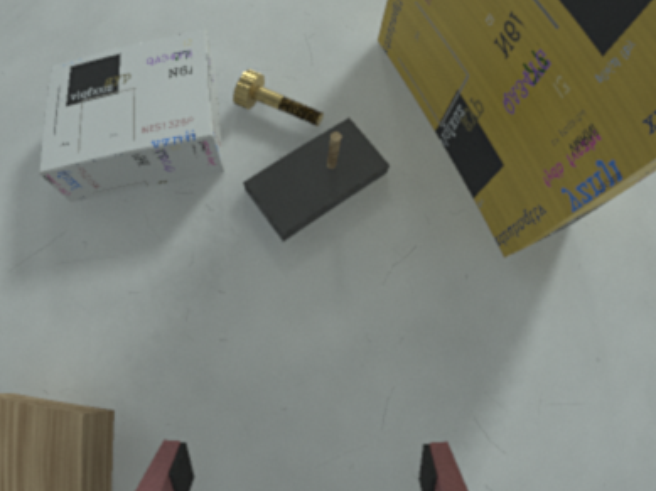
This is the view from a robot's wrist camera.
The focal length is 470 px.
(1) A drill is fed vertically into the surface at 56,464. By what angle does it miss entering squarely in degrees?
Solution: 0°
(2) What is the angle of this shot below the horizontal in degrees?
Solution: 73°
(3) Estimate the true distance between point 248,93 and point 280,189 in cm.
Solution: 5.2 cm
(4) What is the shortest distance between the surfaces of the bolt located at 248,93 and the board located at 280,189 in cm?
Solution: 0.5 cm
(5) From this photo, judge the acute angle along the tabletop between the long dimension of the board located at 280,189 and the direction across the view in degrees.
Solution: 36°
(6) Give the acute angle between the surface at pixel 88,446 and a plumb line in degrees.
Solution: 2°
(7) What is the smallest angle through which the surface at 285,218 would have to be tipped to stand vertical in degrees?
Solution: 89°
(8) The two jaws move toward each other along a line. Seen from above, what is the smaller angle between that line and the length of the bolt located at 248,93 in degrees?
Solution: 26°
